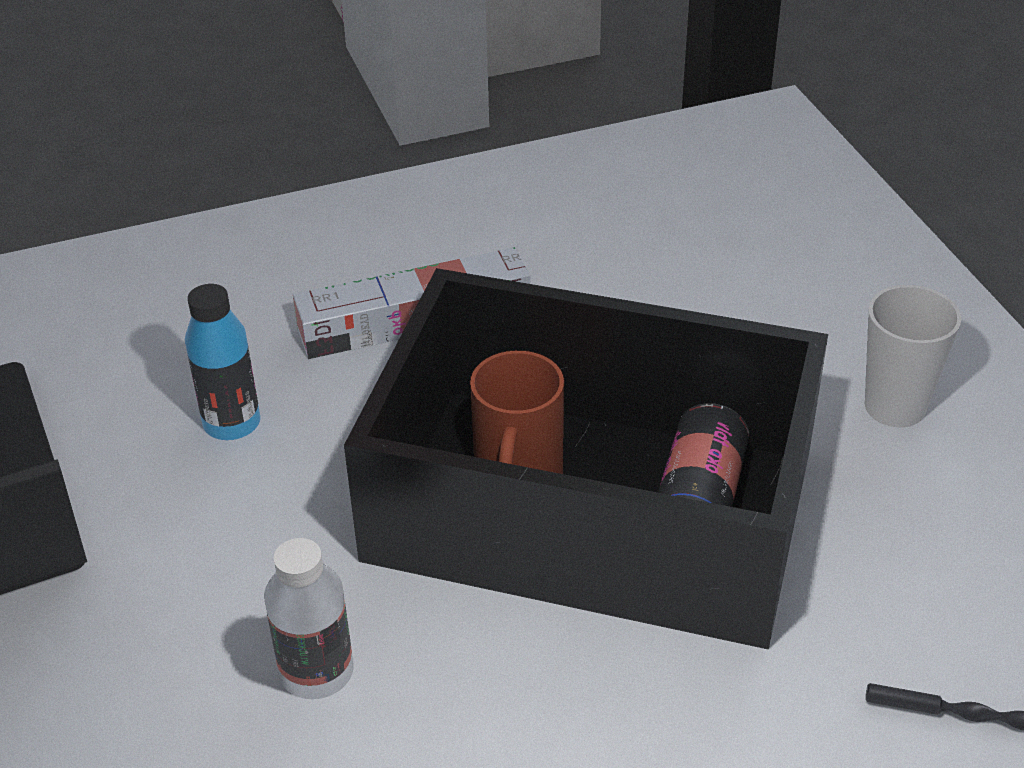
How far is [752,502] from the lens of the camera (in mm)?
1150

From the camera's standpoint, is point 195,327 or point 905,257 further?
point 905,257

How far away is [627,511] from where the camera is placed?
3.281 ft

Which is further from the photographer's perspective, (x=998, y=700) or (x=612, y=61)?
(x=612, y=61)

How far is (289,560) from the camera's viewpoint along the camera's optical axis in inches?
38.00

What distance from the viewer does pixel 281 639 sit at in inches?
39.04

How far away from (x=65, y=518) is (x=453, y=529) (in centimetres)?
25.9

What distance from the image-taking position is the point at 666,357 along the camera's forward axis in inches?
45.45

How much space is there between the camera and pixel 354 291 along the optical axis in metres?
1.285

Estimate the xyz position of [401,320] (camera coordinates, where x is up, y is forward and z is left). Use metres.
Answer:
(0.053, 1.286, 0.093)

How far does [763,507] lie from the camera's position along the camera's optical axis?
1.146 m

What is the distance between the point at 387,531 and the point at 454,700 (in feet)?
0.433

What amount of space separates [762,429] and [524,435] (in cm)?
19.7

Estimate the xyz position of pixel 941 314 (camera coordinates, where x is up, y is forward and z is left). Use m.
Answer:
(0.054, 1.183, -0.332)

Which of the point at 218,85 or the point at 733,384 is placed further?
the point at 218,85

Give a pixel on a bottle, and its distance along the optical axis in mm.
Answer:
(308, 622), 974 mm

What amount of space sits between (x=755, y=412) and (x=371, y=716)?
0.373 metres

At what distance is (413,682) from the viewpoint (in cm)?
103.7
